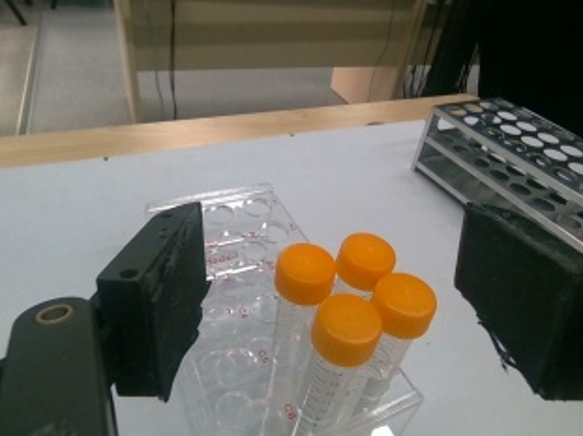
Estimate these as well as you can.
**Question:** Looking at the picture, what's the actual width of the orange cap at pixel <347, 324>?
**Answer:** Maybe 0.8 in.

